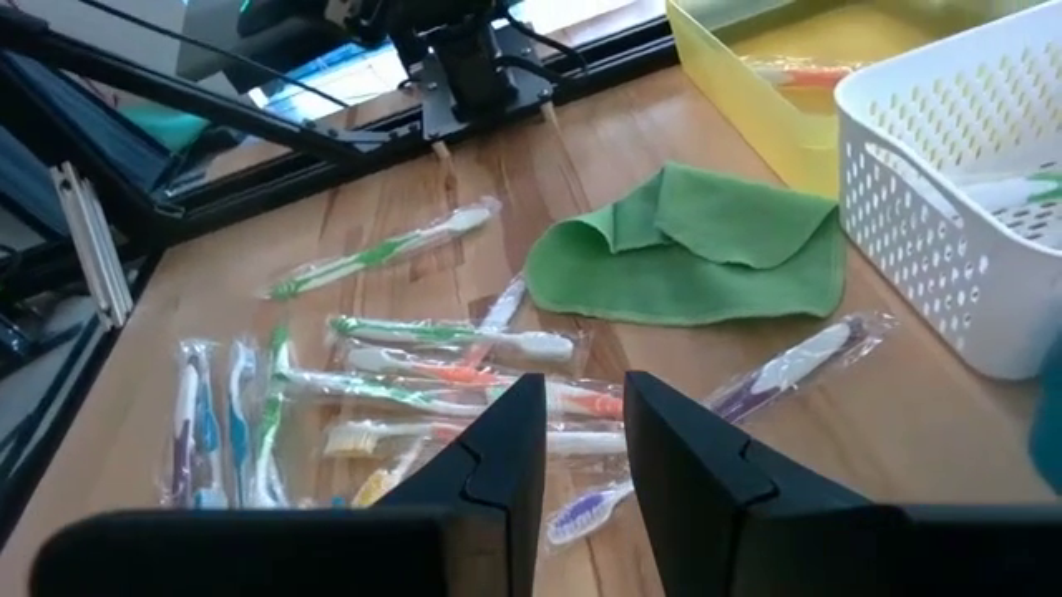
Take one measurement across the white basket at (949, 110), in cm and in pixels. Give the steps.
Real size ≈ 14.9 cm
Edges: (949, 38), (949, 344)
Apparent size = 344 − 38 = 306 px
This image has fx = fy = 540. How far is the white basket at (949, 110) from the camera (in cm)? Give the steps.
Distance = focal length × real size / apparent size = 540 × 14.9 / 306 = 26.3 cm
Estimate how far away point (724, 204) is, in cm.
33.2
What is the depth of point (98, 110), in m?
2.54
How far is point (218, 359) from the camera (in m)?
0.39
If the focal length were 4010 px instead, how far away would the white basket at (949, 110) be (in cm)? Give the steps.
Distance = focal length × real size / apparent size = 4010 × 14.9 / 306 = 195.3 cm
